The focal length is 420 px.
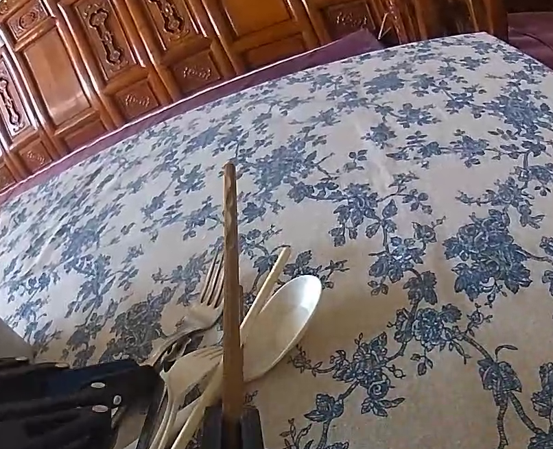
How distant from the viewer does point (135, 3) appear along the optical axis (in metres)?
1.168

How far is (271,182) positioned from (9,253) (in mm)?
400

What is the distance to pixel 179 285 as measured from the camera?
0.295 m

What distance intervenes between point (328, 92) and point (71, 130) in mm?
1174

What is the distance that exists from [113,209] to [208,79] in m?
0.901

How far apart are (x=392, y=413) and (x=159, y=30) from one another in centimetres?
130.8

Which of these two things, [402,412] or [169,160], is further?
[169,160]

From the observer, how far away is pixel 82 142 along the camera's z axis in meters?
1.374

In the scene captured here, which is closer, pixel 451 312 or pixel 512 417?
pixel 512 417

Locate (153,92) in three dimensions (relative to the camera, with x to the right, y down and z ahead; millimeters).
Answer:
(-378, -440, 1278)

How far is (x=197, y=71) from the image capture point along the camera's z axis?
4.067 feet

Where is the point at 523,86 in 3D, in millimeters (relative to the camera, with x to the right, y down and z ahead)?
(257, -158, 373)

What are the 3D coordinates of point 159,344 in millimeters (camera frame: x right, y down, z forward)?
(-74, 75, 252)

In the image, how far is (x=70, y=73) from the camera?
50.35 inches

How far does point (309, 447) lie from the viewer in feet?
0.543

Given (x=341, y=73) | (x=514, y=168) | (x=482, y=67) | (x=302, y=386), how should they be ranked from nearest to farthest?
(x=302, y=386), (x=514, y=168), (x=482, y=67), (x=341, y=73)

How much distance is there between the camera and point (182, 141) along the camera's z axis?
547mm

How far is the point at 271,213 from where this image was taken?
0.325 meters

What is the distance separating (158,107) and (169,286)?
1123 mm

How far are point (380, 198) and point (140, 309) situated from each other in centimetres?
18.9

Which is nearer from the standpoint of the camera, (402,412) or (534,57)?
(402,412)

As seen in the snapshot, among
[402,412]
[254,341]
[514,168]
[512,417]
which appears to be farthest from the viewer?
[514,168]

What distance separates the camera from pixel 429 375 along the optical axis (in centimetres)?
17.5
